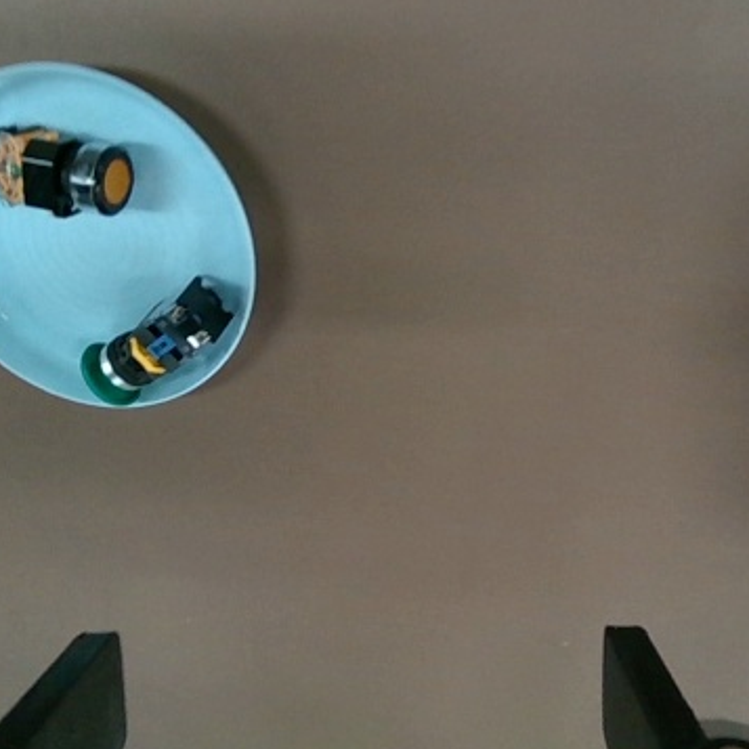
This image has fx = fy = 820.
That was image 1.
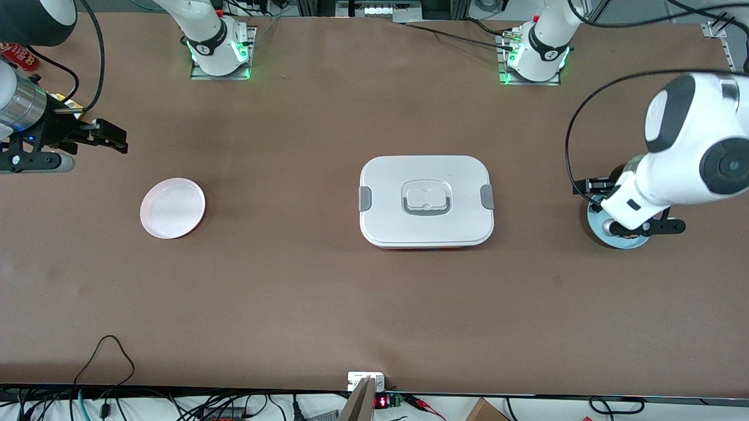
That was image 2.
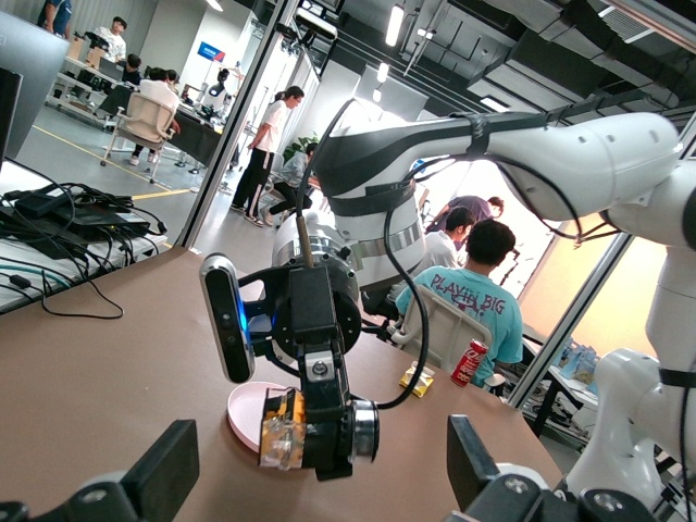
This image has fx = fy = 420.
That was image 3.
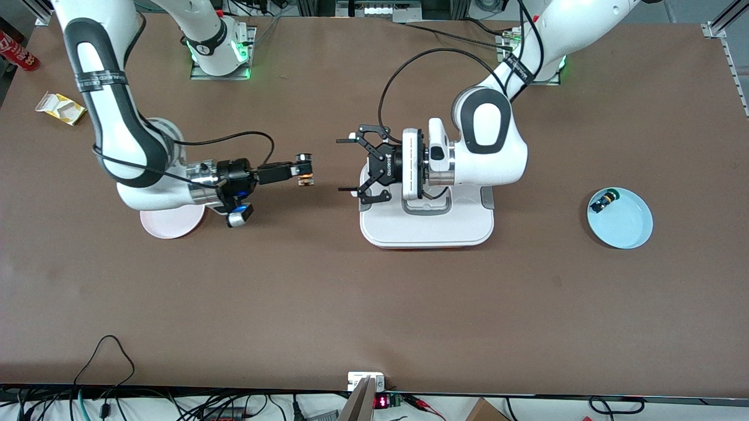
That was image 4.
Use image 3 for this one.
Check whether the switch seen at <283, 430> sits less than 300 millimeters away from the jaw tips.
Yes
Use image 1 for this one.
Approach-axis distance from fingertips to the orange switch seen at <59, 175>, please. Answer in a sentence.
Along the tool axis, the orange switch seen at <59, 175> sits beyond the tool tip by 234 millimeters.
